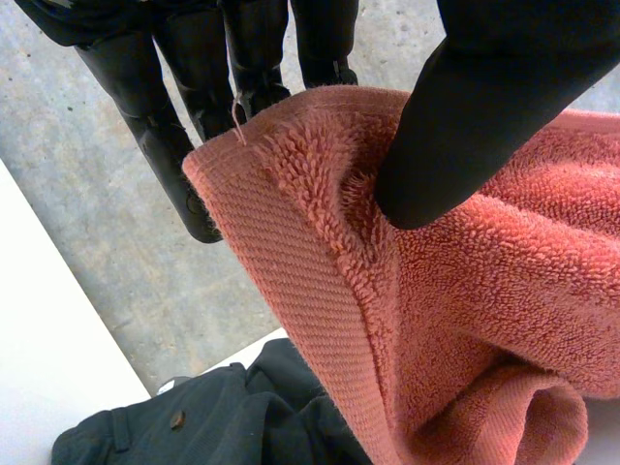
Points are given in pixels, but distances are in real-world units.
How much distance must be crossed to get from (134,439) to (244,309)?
292 millimetres

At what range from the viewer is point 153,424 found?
32.4 centimetres

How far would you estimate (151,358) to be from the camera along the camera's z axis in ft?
1.97

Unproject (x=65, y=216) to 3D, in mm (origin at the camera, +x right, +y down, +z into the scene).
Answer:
(-373, -29, 574)

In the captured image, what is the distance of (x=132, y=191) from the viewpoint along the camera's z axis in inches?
22.87

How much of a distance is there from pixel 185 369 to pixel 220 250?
20.3 cm

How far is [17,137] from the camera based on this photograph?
0.56 metres

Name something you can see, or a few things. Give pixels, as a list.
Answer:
- orange towel [465, 321]
- dark garment [214, 418]

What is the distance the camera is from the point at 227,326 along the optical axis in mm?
607

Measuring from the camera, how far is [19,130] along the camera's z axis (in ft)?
1.82

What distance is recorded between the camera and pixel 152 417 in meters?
0.34

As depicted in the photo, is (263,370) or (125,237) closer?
(263,370)

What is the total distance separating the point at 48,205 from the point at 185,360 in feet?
1.04

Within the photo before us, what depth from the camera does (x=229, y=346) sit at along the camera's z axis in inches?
24.19

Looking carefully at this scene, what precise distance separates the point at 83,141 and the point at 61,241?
0.510 feet

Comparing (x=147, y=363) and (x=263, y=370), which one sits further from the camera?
(x=147, y=363)

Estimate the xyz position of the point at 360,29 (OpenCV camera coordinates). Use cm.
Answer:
(8.6, -35.4, 64.8)
